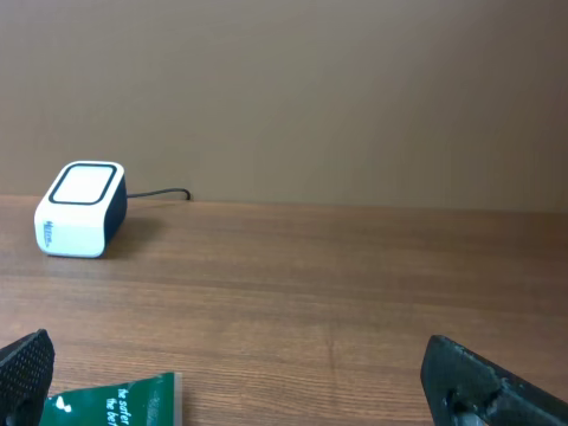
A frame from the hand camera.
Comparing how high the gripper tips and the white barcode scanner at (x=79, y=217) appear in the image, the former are lower.
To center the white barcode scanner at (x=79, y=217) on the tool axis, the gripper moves 19cm left and 12cm down.
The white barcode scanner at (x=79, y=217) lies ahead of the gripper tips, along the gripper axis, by 34cm.
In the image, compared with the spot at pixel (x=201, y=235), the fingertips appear lower.
